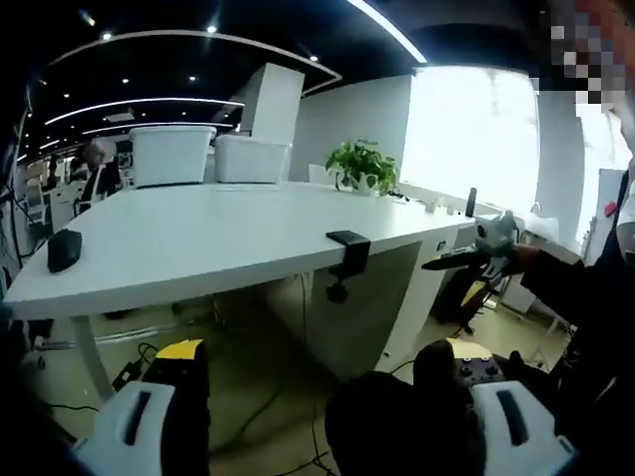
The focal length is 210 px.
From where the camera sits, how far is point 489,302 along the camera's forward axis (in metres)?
1.466

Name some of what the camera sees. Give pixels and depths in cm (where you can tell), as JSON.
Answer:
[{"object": "metal clamp fixture", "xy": [348, 253], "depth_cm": 28.9}, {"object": "potted green plant", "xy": [362, 166], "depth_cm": 107.9}, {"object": "small dark pouch", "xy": [64, 248]}, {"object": "long white desk", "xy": [198, 238], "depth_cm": 24.5}]

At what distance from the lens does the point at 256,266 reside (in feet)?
0.680

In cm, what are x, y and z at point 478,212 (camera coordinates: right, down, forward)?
(171.1, -28.7, 174.7)

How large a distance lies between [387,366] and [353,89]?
3.786 metres

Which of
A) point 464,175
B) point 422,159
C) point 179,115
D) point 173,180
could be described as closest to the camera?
point 173,180

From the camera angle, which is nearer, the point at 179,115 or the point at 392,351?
the point at 392,351

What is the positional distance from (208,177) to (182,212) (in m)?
0.722

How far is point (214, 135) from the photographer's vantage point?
33.54 inches

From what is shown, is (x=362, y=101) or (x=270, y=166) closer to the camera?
(x=270, y=166)

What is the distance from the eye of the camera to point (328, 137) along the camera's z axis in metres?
3.458

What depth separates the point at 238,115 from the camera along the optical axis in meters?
5.060

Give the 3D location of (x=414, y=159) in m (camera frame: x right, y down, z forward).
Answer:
(1.225, -1.007, 2.333)

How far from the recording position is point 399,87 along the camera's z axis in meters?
2.276

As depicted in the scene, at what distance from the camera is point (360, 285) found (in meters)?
0.643

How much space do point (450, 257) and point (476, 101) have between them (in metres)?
2.583

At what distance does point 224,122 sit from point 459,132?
20.076 feet

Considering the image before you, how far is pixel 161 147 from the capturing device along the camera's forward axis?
0.666 m
